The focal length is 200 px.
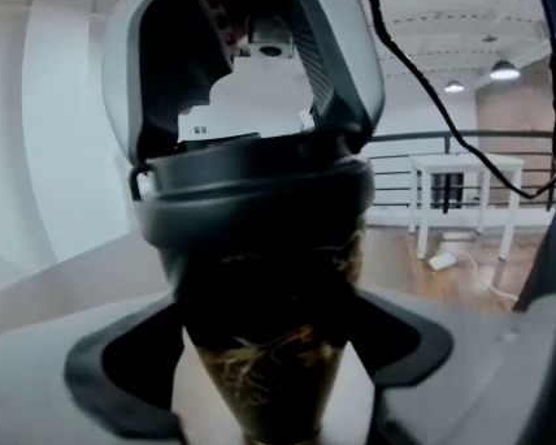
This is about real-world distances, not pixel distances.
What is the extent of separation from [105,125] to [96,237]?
3.036 ft

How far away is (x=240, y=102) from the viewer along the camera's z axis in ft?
8.46

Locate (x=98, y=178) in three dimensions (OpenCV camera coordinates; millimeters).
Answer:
(-1325, -285, 1075)

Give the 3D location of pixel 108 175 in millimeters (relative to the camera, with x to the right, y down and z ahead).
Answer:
(-1361, -348, 1206)

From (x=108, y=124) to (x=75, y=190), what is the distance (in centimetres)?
64.0

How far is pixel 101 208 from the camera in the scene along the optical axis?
1137mm

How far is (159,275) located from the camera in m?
0.32

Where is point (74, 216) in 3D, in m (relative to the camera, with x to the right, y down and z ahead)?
(-1.388, 0.010, 0.943)

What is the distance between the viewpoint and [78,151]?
893mm

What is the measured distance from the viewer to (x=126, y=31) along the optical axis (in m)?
0.05

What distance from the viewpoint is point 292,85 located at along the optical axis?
4094mm

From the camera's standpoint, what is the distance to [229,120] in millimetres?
2422

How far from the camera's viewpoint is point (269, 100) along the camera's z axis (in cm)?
323.5

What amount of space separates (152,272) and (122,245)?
24.2cm

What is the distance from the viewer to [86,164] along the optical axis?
964 millimetres
